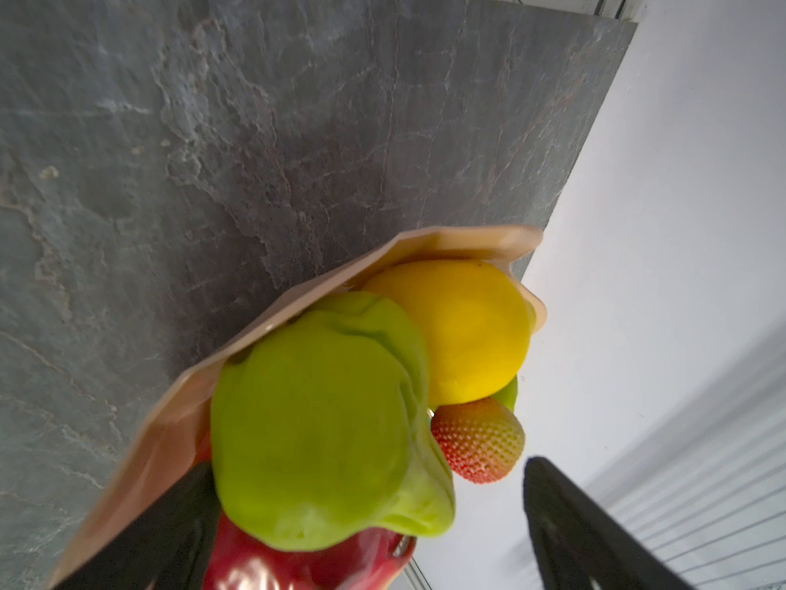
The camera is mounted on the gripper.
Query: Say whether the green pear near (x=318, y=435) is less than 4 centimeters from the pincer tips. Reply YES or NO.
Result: YES.
